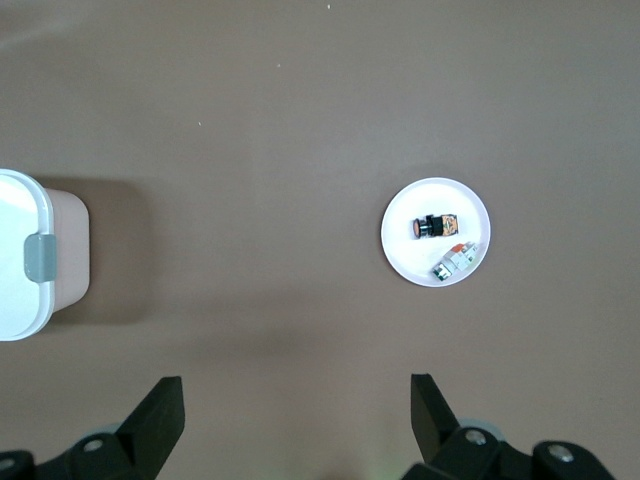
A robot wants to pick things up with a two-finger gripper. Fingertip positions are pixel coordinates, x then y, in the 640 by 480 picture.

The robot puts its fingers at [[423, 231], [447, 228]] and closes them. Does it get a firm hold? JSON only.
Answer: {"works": false, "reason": "too_narrow"}

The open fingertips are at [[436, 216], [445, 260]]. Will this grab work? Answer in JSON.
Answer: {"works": false, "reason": "blocked"}

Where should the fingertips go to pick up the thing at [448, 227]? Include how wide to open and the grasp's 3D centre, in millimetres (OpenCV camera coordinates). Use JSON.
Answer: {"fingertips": [[433, 208], [435, 243]], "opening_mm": 60, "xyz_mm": [194, -27, 666]}

